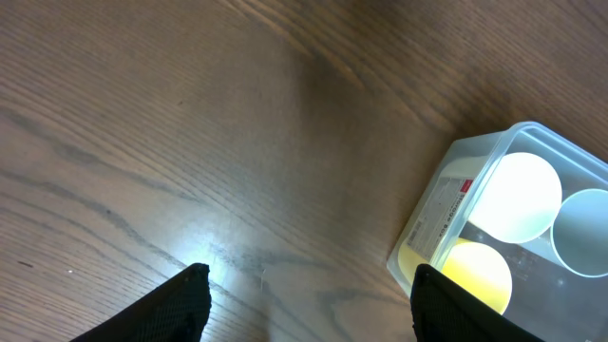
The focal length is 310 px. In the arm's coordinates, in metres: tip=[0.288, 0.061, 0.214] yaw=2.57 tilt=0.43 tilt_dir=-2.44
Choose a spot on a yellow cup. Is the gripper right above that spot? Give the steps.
Yellow cup: at (476, 267)
Spot straight below the gripper: (276, 195)
Gap right in the picture ≈ 0.164 m
Gap up in the picture ≈ -0.052 m
Picture right, in the arm's axes = (cos(yaw), sin(yaw)) = (cos(2.57), sin(2.57)) = (-0.841, 0.541)
Picture up, in the arm's axes = (-sin(yaw), cos(yaw)) = (-0.541, -0.841)
Move = gap right × picture right + gap up × picture up = 0.164 × (-0.841, 0.541) + (-0.052) × (-0.541, -0.841) = (-0.110, 0.132) m
Goal = tip + move = (0.288, 0.061) + (-0.110, 0.132) = (0.178, 0.193) m
Distance to move = √((-0.110)² + 0.132²) = 0.172 m
Lined up (within 0.02 m)? 0.172 ≥ 0.02, so no
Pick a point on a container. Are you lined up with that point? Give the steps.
Container: at (558, 304)
Spot straight below the gripper: (276, 195)
Gap right in the picture ≈ 0.332 m
Gap up in the picture ≈ -0.132 m
Picture right, in the arm's axes = (cos(yaw), sin(yaw)) = (cos(2.57), sin(2.57)) = (-0.841, 0.541)
Picture up, in the arm's axes = (-sin(yaw), cos(yaw)) = (-0.541, -0.841)
Move = gap right × picture right + gap up × picture up = 0.332 × (-0.841, 0.541) + (-0.132) × (-0.541, -0.841) = (-0.208, 0.291) m
Goal = tip + move = (0.288, 0.061) + (-0.208, 0.291) = (0.080, 0.352) m
Distance to move = √((-0.208)² + 0.291²) = 0.358 m
Lined up (within 0.02 m)? 0.358 ≥ 0.02, so no
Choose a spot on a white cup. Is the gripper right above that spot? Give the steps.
White cup: at (516, 208)
Spot straight below the gripper: (276, 195)
Gap right in the picture ≈ 0.196 m
Gap up in the picture ≈ -0.003 m
Picture right, in the arm's axes = (cos(yaw), sin(yaw)) = (cos(2.57), sin(2.57)) = (-0.841, 0.541)
Picture up, in the arm's axes = (-sin(yaw), cos(yaw)) = (-0.541, -0.841)
Move = gap right × picture right + gap up × picture up = 0.196 × (-0.841, 0.541) + (-0.003) × (-0.541, -0.841) = (-0.163, 0.109) m
Goal = tip + move = (0.288, 0.061) + (-0.163, 0.109) = (0.125, 0.170) m
Distance to move = √((-0.163)² + 0.109²) = 0.196 m
Lined up (within 0.02 m)? 0.196 ≥ 0.02, so no
